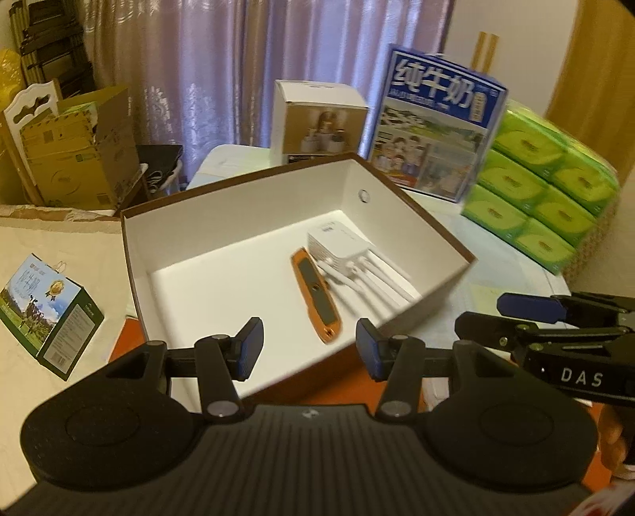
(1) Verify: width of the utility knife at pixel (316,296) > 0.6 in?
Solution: yes
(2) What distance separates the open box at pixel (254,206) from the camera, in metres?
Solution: around 0.401 m
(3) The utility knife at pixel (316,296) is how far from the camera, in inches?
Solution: around 14.3 in
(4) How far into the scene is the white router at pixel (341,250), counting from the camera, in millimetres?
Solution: around 383 mm
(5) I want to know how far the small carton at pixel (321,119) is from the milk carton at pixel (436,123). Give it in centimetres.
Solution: around 22.5 cm
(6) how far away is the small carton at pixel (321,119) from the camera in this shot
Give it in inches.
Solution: around 16.2 in
